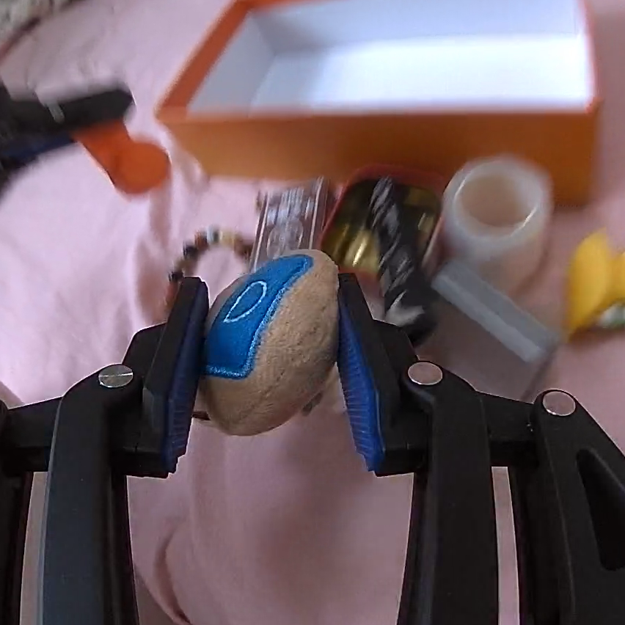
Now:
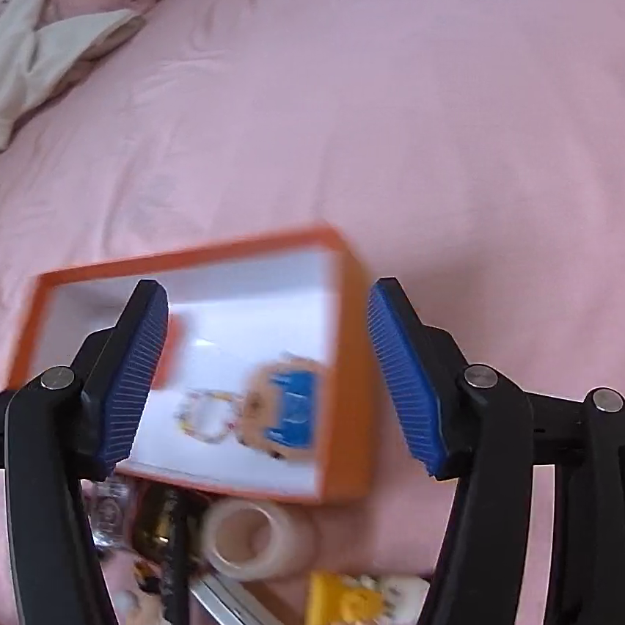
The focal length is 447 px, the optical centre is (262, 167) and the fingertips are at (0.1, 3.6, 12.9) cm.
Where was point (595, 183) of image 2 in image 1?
out of view
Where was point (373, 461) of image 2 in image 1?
[590, 176]
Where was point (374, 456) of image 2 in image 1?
[591, 172]
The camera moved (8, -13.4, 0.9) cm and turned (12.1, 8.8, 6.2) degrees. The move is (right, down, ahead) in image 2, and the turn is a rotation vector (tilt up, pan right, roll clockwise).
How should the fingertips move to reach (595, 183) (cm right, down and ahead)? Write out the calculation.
In image 1: out of view, so can't triangulate
Estimated depth ≈ 22.3 cm
Right of the camera ≈ 20.9 cm
Down from the camera ≈ 1.0 cm
From the fingertips = (right, down, depth) − fingertips = (20.9, 1.0, 22.3) − (0.1, 3.6, 12.9) = (20.8, -2.6, 9.4) cm
Is that point where the fingertips would close? no
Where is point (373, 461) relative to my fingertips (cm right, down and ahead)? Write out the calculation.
In image 1: (590, 176)
Lens distortion: too large to triangulate
Estimated depth ≈ 18.7 cm
Right of the camera ≈ 5.7 cm
Down from the camera ≈ 15.0 cm
From the fingertips = (right, down, depth) − fingertips = (5.7, 15.0, 18.7) − (0.1, 3.6, 12.9) = (5.6, 11.4, 5.8) cm
Is that point where the fingertips would close? no
